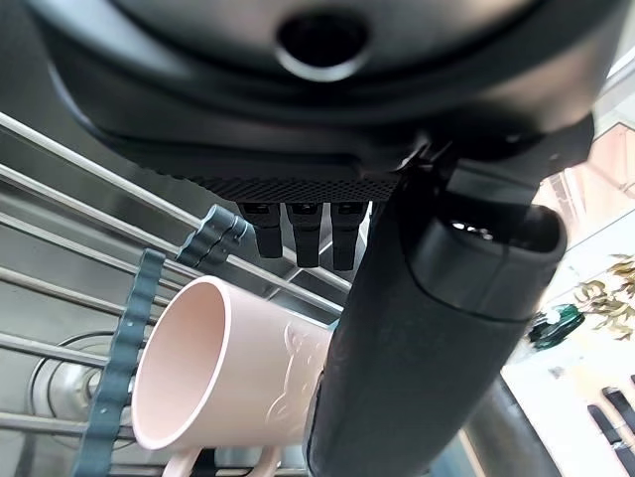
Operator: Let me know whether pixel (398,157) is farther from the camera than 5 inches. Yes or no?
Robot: no
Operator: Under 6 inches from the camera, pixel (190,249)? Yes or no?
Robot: no
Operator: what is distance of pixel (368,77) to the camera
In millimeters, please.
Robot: Depth: 44 millimeters.
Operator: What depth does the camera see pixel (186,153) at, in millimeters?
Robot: The camera is 54 millimeters from pixel (186,153).
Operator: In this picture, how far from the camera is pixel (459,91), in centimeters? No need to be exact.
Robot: That's 4 centimeters.
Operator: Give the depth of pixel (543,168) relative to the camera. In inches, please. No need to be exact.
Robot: It's roughly 2 inches from the lens.
